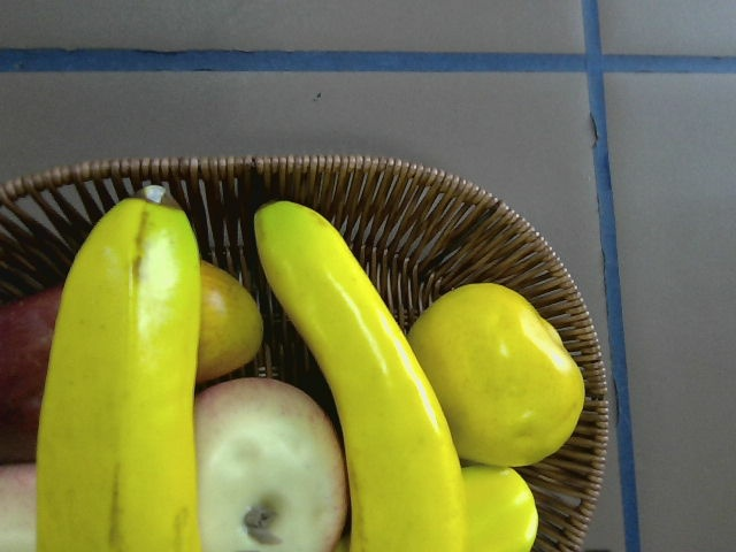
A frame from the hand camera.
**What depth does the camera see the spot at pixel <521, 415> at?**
19.9cm

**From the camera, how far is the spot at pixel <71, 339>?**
14.6cm

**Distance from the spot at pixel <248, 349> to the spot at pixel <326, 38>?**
15.5cm

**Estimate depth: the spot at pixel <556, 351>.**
20.7cm

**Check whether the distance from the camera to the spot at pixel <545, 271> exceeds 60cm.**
no

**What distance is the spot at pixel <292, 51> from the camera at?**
25.4cm

